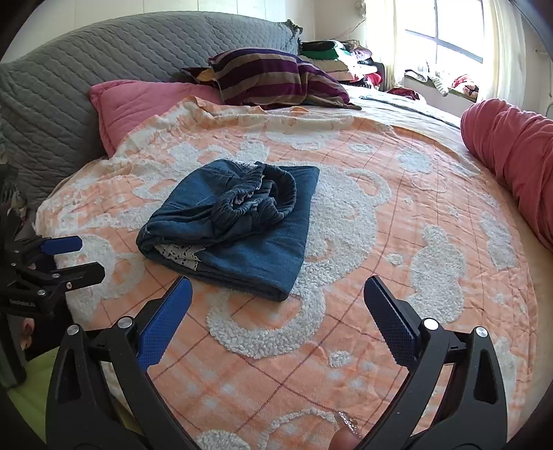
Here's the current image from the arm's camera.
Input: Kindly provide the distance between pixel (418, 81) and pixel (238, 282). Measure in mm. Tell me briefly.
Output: Looks like 2890 mm.
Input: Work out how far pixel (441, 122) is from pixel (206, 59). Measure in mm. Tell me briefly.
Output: About 1255 mm, straight-line.
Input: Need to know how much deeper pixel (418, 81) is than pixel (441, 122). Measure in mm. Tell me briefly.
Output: 935 mm.
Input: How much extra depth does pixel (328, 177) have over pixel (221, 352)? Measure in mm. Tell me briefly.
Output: Estimated 214 mm.
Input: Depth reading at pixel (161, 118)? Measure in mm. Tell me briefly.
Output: About 527 mm.
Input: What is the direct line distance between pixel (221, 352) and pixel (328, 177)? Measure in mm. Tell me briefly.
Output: Just about 316 mm.
